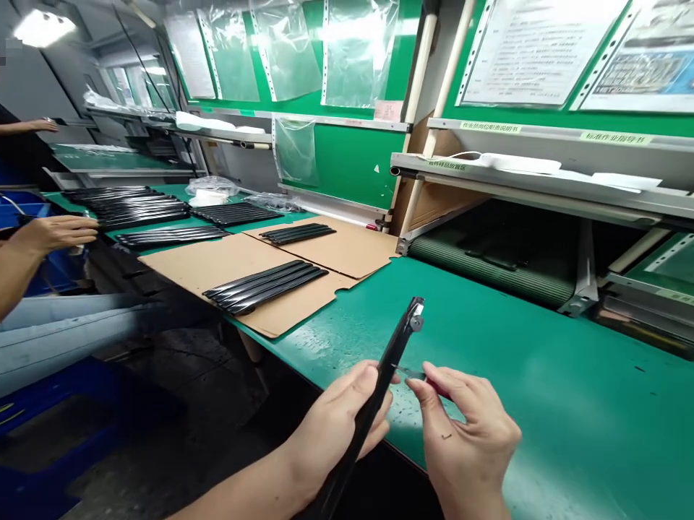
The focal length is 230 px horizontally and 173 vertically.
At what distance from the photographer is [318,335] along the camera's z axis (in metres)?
0.422

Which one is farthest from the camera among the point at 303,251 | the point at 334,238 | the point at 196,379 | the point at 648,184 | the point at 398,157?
the point at 196,379

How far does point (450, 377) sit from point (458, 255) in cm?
46.6

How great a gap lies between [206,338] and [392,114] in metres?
1.716

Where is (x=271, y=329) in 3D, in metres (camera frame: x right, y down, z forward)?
(-0.128, 0.161, 0.430)

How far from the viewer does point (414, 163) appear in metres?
0.529

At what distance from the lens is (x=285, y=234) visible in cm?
79.2

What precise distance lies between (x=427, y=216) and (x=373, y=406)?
0.720 metres

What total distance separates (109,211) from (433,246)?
1.142 metres

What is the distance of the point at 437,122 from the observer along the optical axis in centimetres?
55.8

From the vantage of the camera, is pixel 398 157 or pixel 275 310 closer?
pixel 275 310

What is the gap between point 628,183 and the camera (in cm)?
30.7

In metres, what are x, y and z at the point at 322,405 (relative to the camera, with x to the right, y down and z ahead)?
(-0.020, 0.163, 0.200)

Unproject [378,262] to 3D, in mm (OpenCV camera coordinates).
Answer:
(95, 9, 662)

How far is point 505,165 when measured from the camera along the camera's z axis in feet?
1.297

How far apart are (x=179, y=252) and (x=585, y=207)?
960mm

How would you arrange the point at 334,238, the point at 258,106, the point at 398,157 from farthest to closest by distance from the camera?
the point at 258,106
the point at 334,238
the point at 398,157

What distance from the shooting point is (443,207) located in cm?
73.3

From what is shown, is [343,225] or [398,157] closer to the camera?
[398,157]

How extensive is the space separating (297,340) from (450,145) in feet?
2.519

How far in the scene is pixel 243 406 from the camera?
1107 millimetres

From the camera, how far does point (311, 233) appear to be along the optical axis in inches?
33.01
